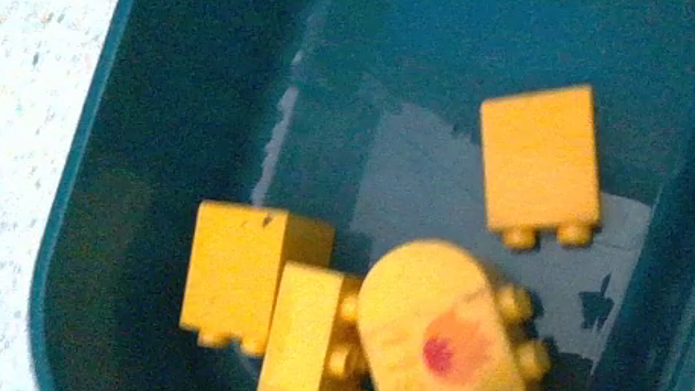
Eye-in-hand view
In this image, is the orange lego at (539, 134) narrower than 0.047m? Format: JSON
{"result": true}
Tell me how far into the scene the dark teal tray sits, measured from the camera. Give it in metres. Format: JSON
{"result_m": 0.210}
